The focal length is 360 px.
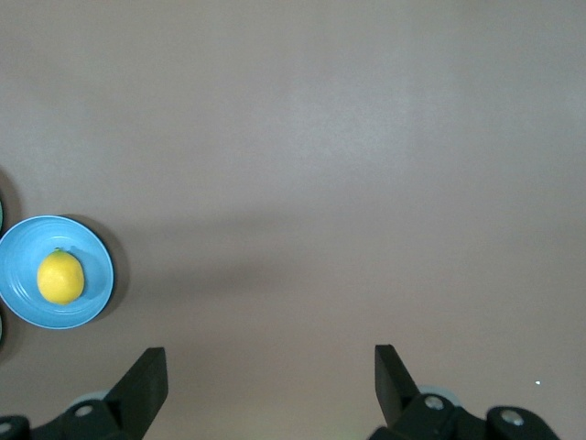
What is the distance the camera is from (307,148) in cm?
59.2

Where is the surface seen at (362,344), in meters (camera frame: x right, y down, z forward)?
(0.122, 0.223, 0.643)

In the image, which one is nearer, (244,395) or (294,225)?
(294,225)

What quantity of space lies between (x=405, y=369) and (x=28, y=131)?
687 millimetres

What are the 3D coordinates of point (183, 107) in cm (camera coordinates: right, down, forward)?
(-18.3, -18.6, 57.8)

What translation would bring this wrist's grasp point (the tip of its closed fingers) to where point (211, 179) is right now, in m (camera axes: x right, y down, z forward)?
(-0.129, -0.131, 0.432)

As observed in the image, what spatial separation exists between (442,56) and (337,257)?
1.229ft

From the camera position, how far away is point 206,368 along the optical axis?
643 mm

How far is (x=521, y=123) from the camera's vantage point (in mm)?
592

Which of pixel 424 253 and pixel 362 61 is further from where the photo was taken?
pixel 424 253

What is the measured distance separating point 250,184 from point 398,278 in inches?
12.07

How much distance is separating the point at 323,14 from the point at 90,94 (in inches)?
15.74

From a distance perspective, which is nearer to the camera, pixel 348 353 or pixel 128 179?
pixel 128 179

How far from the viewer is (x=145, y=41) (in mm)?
563

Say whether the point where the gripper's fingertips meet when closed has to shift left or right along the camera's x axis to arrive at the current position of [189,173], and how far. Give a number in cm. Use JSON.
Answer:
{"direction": "left", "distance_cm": 16.6}

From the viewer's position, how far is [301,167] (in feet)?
1.955

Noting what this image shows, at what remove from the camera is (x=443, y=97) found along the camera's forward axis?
58.4cm

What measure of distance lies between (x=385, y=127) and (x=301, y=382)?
0.478 metres

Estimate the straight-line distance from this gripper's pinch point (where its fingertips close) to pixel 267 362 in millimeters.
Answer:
520

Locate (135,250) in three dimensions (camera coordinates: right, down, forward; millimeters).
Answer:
(-275, 50, 610)

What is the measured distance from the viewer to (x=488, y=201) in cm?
61.0

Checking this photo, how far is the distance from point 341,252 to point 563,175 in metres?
0.405

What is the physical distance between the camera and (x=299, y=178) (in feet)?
1.963

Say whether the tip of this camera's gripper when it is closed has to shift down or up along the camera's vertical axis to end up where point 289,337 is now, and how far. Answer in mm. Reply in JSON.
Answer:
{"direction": "down", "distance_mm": 150}

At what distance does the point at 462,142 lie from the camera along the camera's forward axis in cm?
59.5
